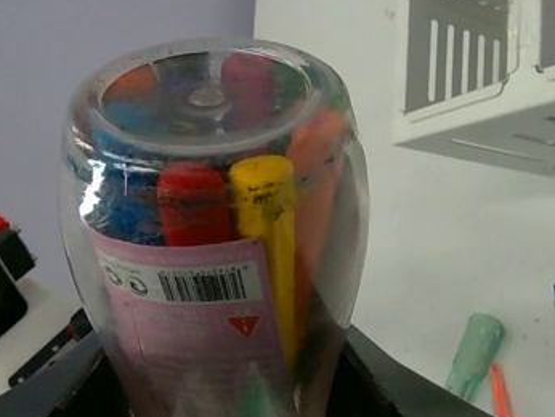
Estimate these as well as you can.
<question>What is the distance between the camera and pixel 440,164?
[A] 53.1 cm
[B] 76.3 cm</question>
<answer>[A] 53.1 cm</answer>
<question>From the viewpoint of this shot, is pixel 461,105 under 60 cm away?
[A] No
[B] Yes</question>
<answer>[B] Yes</answer>
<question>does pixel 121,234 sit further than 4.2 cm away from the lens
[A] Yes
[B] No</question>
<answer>[A] Yes</answer>
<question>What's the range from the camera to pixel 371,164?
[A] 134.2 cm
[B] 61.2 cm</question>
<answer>[B] 61.2 cm</answer>
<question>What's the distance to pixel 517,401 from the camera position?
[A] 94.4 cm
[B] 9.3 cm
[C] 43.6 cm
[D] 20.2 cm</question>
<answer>[C] 43.6 cm</answer>
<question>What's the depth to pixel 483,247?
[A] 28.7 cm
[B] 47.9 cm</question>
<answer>[B] 47.9 cm</answer>
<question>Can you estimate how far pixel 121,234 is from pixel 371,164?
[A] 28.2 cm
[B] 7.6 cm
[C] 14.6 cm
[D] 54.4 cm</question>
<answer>[D] 54.4 cm</answer>
